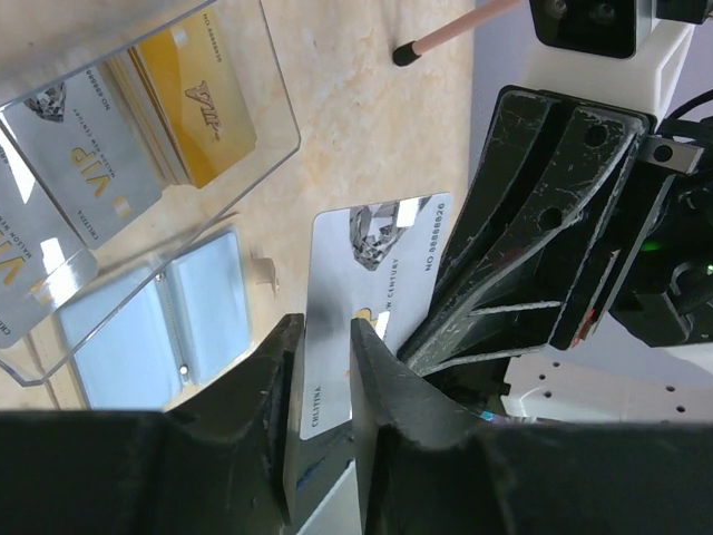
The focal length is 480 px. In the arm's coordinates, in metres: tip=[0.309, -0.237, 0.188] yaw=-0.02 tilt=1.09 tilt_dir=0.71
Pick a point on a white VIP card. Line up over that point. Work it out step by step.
White VIP card: pixel (68, 128)
Going straight down, the gripper lands at: (324, 330)
Offset right in the picture ~ 0.012 m (as if seen from straight overhead; perspective puts the point's pixel left of the landing spot)
Offset up in the picture ~ 0.065 m
Picture right, in the arm's axes = (cos(yaw), sin(yaw)) = (cos(-0.02), sin(-0.02)) = (1.000, -0.020)
Picture up, in the arm's axes = (-sin(yaw), cos(yaw)) = (0.020, 1.000)
Move = offset right * picture right + offset up * picture up = 0.012 * (1.000, -0.020) + 0.065 * (0.020, 1.000) = (0.013, 0.065) m
New position = tip + move = (0.309, -0.237) + (0.013, 0.065) = (0.322, -0.172) m
Distance to move = sqrt(0.013**2 + 0.065**2) = 0.066 m
Lined up before moving (within 0.02 m)? 0.066 >= 0.02, so no
